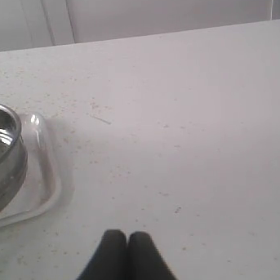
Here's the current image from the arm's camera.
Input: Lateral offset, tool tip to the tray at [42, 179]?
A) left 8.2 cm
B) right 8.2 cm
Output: A) left 8.2 cm
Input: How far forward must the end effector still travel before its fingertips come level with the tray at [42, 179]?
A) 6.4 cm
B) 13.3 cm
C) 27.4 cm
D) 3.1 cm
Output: C) 27.4 cm
